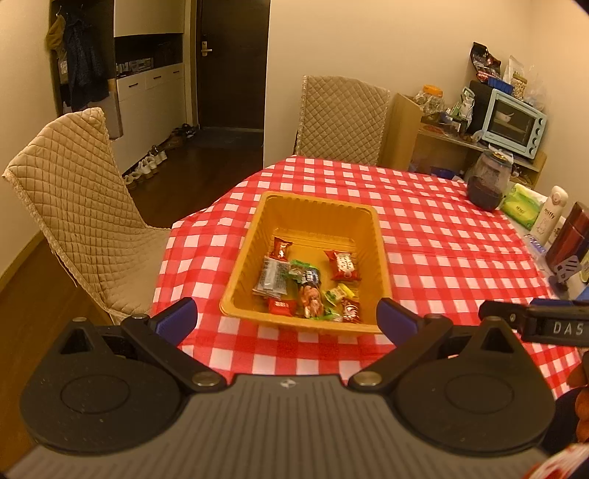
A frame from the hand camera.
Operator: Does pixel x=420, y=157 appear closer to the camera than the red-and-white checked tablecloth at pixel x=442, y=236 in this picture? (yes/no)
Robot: no
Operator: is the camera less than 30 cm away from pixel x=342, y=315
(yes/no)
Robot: no
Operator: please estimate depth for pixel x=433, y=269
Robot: approximately 47.6 cm
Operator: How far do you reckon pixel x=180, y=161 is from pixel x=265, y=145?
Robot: approximately 124.8 cm
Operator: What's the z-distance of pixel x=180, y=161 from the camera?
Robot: approximately 248.0 cm
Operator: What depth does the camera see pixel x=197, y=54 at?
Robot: approximately 262.1 cm
